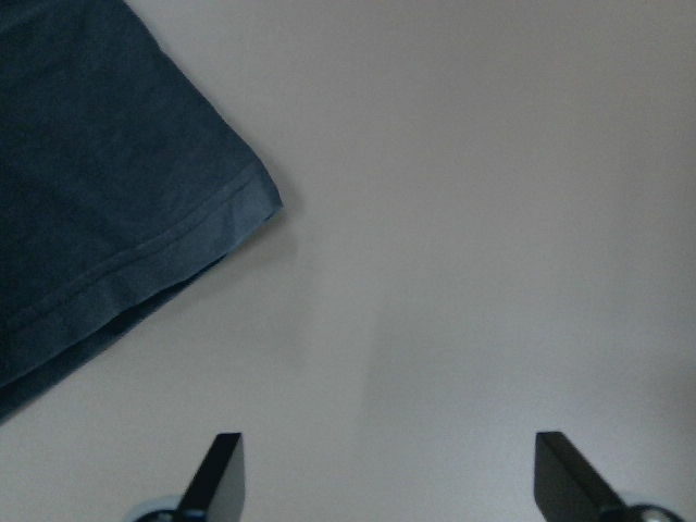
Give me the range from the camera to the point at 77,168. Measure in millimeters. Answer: 213
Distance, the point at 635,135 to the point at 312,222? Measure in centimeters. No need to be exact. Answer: 18
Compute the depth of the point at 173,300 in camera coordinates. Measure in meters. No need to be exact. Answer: 0.21
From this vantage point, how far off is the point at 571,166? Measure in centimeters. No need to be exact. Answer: 25
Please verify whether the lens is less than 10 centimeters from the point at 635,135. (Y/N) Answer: N
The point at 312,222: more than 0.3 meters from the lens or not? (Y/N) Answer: N
